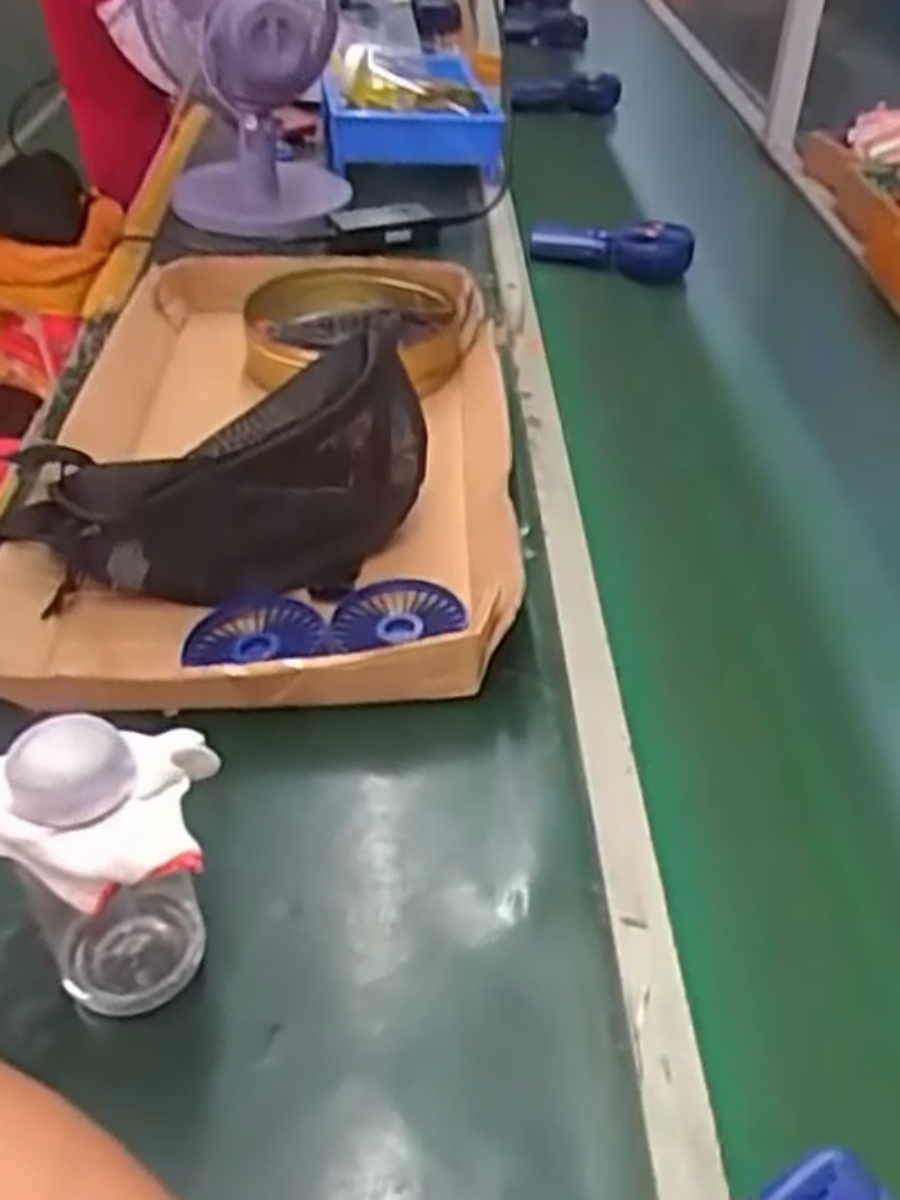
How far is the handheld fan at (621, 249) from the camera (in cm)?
117.5
